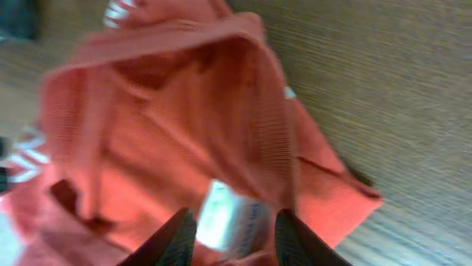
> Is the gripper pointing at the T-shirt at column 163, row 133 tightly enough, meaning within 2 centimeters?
No.
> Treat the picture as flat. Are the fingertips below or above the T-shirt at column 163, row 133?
The fingertips appear below the T-shirt at column 163, row 133 in the picture.
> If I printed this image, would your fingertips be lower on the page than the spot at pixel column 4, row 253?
No.
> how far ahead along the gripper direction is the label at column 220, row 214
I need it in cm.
Moving straight along its axis, the tool tip reaches the level of the label at column 220, row 214 after 2.3 centimeters.
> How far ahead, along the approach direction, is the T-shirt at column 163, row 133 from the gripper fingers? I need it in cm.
Ignoring sideways offset, the T-shirt at column 163, row 133 is ahead of the fingertips along the tool axis by 4.6 centimeters.
